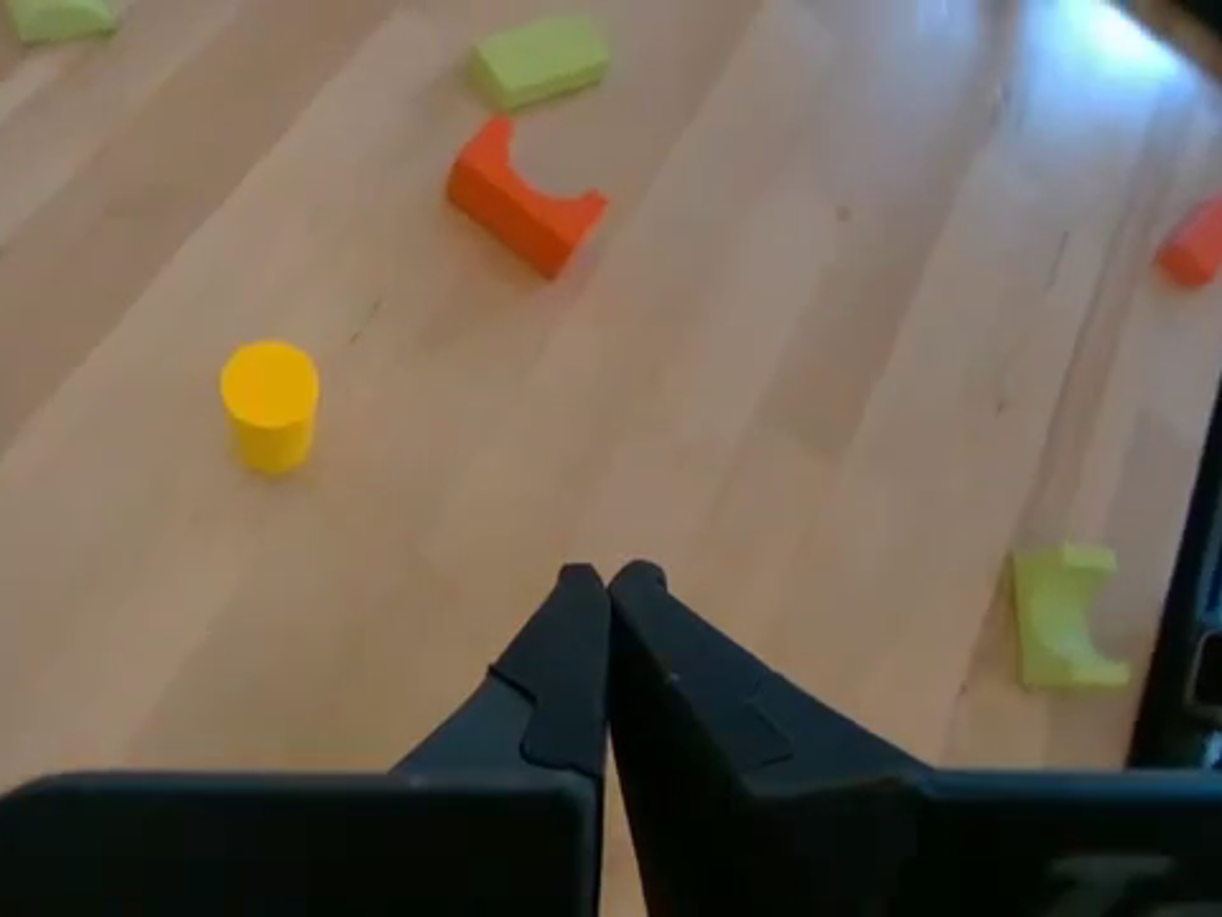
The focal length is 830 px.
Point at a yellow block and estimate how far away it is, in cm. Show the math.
Position in the image: (268, 378)
Opposite edges: (227, 407), (314, 407)
Size in the image = 314 - 227 = 87 px
Real size ≈ 2.6 cm
Distance = focal length × real size / size in the image = 830 × 2.6 / 87 = 24.8 cm
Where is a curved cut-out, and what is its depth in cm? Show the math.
Position in the image: (540, 225)
Opposite edges: (465, 147), (581, 242)
Size in the image = √((581 - 465)² + (242 - 147)²) = 150 px
Real size ≈ 6.1 cm
Distance = focal length × real size / size in the image = 830 × 6.1 / 150 = 33.8 cm
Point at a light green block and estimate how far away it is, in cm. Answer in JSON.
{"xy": [546, 59], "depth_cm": 37.4}
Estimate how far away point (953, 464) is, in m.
0.40
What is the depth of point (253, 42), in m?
0.35
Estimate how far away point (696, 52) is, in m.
0.42
